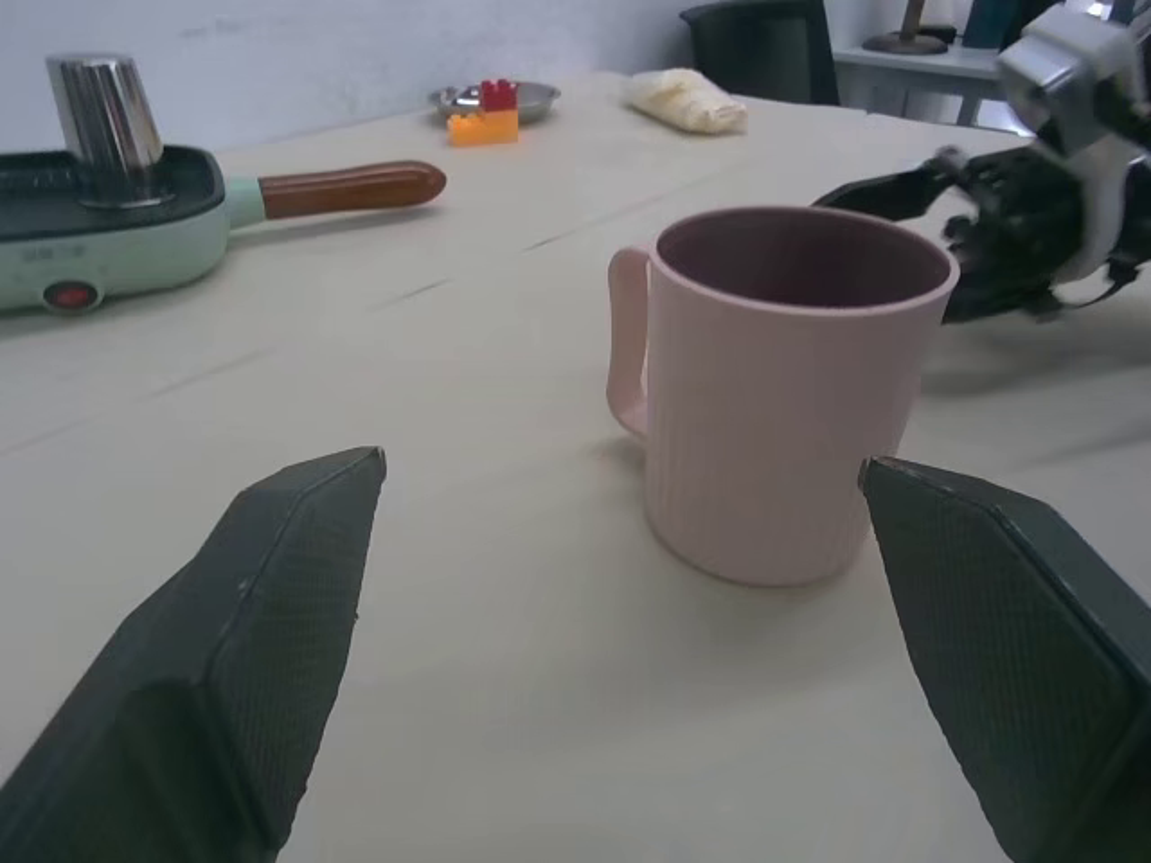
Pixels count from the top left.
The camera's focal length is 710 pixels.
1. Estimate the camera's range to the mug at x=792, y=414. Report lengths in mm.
Approximately 181 millimeters.
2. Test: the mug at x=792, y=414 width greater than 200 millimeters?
No.
